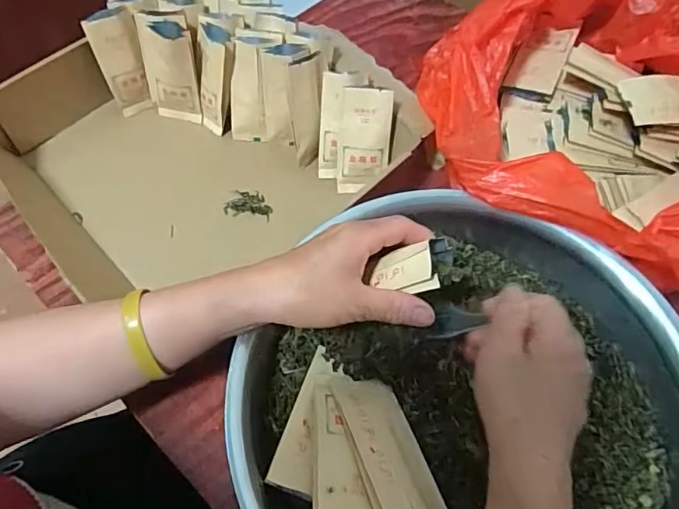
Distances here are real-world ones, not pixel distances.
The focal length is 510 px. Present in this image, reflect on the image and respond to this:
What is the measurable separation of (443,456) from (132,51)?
483 mm

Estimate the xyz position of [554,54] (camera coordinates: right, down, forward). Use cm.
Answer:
(22.9, -21.3, 56.1)

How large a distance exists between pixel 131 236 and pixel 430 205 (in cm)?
29.4

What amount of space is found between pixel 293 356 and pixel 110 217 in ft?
0.838

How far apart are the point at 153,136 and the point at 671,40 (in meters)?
0.529

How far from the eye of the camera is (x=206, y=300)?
1.111ft

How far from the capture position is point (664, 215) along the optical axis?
43.6 cm

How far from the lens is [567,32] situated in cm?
56.7

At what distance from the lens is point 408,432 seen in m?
0.367

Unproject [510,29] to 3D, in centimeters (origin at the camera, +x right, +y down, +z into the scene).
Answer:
(15.3, -20.2, 47.1)

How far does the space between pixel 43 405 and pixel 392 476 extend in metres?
0.234

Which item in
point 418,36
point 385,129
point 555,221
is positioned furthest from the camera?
point 418,36

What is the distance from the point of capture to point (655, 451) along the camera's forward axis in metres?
0.386

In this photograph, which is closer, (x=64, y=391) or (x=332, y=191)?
(x=64, y=391)

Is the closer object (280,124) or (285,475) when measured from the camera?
(285,475)

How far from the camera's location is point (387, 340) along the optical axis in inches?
15.67

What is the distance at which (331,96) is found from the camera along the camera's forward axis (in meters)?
0.507

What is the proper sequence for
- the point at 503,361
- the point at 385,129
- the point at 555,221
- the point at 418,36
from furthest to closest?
1. the point at 418,36
2. the point at 385,129
3. the point at 555,221
4. the point at 503,361

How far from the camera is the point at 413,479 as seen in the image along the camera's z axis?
13.23 inches

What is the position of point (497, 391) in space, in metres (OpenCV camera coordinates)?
(0.096, 0.084, 0.320)

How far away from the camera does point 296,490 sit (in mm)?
333

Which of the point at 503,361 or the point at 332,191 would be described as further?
the point at 332,191

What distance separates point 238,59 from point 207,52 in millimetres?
33
